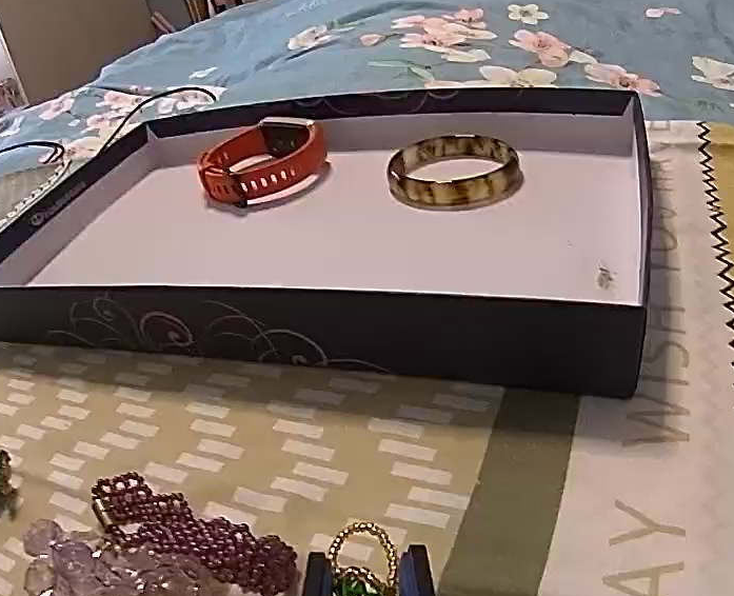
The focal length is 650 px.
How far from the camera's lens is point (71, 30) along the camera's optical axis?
7.840 ft

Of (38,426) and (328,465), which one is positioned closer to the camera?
(328,465)

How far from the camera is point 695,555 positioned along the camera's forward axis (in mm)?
127

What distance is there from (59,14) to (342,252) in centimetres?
270.3

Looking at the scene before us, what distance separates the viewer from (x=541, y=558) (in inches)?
5.36

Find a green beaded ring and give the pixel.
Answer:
(361,578)

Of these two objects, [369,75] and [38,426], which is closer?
[38,426]

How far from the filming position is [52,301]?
0.767ft

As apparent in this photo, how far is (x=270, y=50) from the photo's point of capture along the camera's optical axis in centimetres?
103.0

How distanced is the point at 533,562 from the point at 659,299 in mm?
113

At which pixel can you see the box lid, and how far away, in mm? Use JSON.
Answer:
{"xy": [305, 325], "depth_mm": 197}

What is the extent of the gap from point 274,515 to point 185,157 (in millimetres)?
291

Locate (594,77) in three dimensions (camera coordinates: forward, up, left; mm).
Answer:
(633, 242, -238)

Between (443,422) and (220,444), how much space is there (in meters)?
0.067

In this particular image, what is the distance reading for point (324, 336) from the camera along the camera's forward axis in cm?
19.7

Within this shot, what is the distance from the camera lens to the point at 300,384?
8.03 inches

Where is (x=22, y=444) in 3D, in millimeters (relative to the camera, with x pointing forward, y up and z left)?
(206, -49, 125)

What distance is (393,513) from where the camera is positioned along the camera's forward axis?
15.6cm

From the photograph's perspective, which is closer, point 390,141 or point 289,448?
point 289,448
